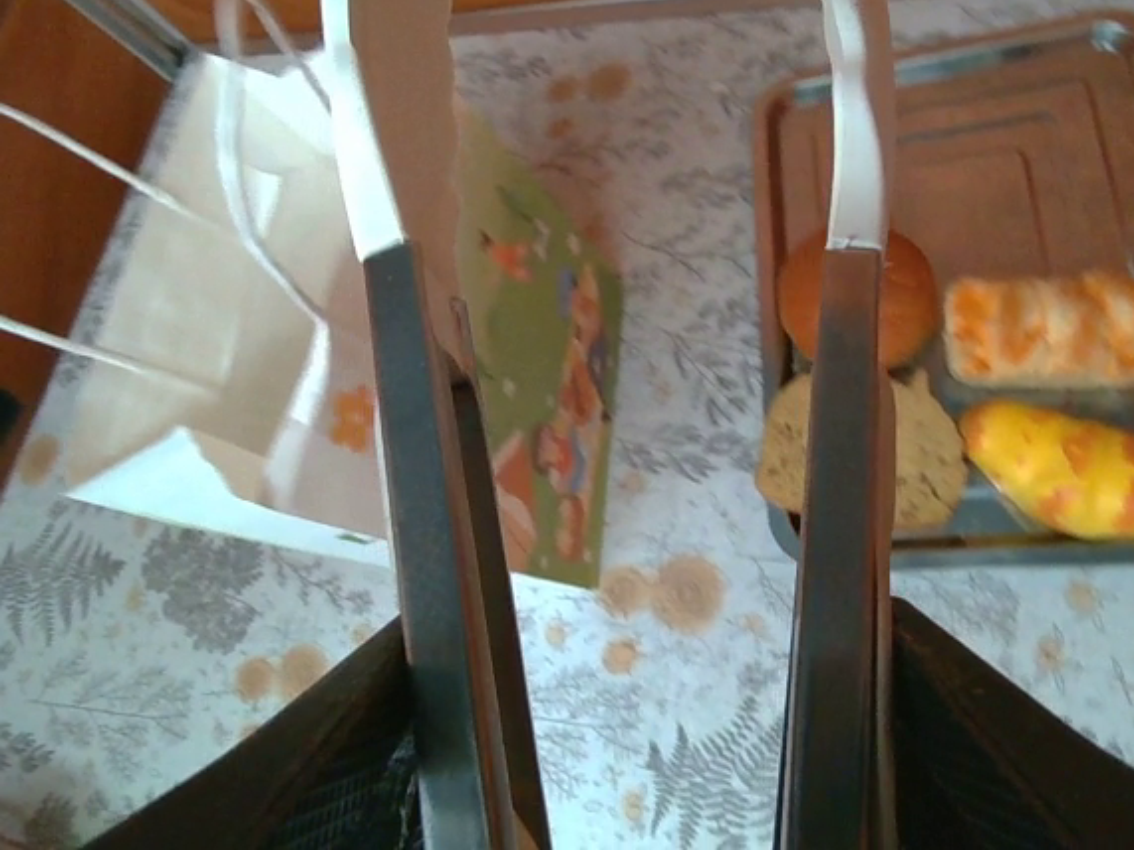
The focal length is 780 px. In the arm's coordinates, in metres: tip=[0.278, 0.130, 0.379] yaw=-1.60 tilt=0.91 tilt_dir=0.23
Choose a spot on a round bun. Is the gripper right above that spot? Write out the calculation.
Round bun: at (910, 302)
Where the gripper would land: (863, 685)
Gap right in the picture ≈ 0.052 m
Gap up in the picture ≈ 0.202 m
Picture right, in the arm's axes = (cos(yaw), sin(yaw)) = (cos(-1.60), sin(-1.60)) = (-0.029, -1.000)
Picture up, in the arm's axes = (-sin(yaw), cos(yaw)) = (1.000, -0.029)
Move = gap right × picture right + gap up × picture up = 0.052 × (-0.029, -1.000) + 0.202 × (1.000, -0.029) = (0.200, -0.058) m
Goal = tip + move = (0.278, 0.130) + (0.200, -0.058) = (0.478, 0.072) m
Length of the move = √(0.200² + (-0.058)²) = 0.208 m
Lined up (within 0.02 m)? 0.208 ≥ 0.02, so no
